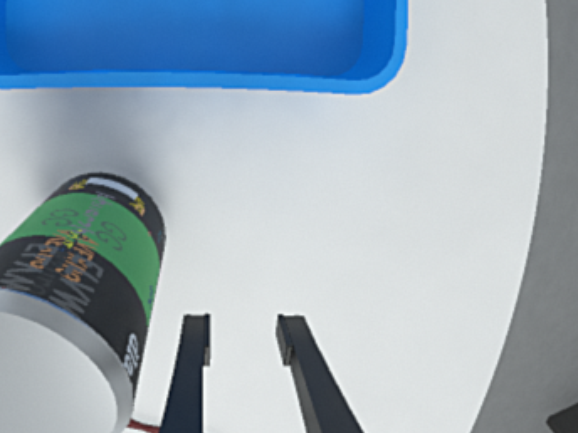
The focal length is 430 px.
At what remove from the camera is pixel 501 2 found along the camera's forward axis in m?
0.204

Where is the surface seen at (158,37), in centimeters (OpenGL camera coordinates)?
(-5.8, 8.2, -17.6)

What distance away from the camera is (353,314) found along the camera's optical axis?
0.255 metres

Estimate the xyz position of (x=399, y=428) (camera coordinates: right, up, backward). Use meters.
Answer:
(0.094, -0.169, -0.309)

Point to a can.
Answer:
(56,319)

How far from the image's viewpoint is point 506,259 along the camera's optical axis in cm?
26.6

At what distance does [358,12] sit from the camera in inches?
7.45

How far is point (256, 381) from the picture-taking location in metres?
0.262

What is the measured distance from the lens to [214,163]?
0.675 feet

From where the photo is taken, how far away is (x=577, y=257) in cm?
115.8

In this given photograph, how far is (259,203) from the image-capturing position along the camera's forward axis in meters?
0.218
